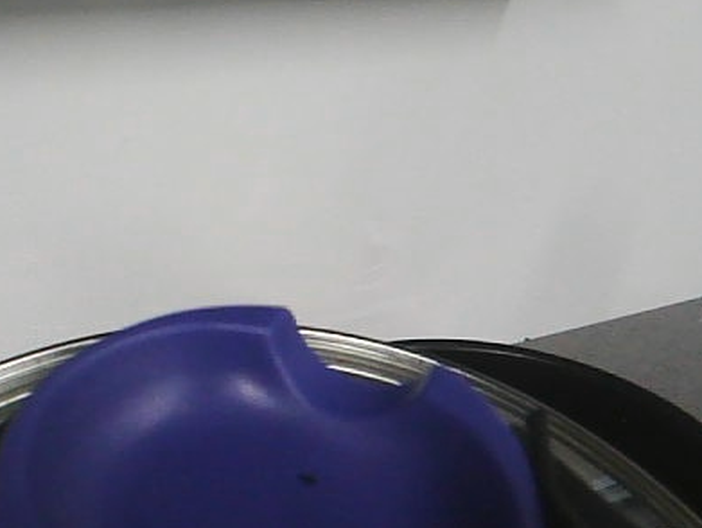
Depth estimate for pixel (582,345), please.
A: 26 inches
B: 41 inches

A

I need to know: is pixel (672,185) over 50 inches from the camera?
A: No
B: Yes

A

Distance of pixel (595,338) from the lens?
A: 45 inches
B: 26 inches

B

